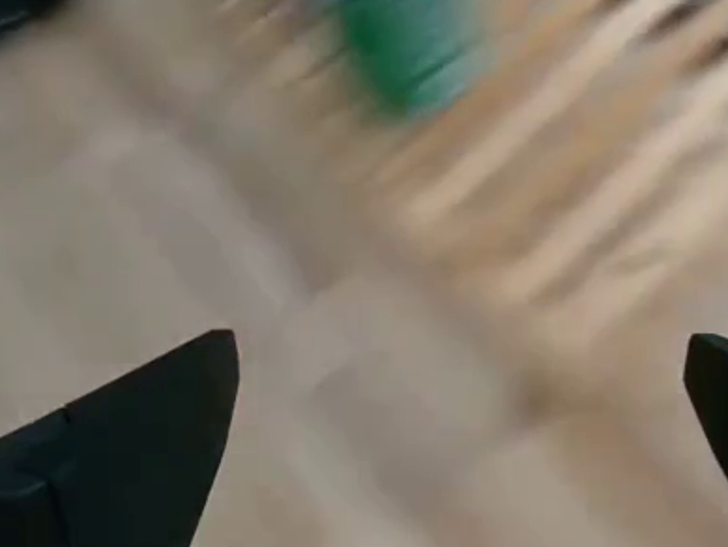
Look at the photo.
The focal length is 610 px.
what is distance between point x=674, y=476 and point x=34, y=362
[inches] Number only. 18.5
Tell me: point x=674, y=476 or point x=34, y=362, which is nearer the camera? point x=674, y=476
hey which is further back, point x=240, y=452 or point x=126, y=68 point x=126, y=68
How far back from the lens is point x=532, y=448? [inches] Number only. 15.1
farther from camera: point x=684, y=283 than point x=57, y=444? Yes
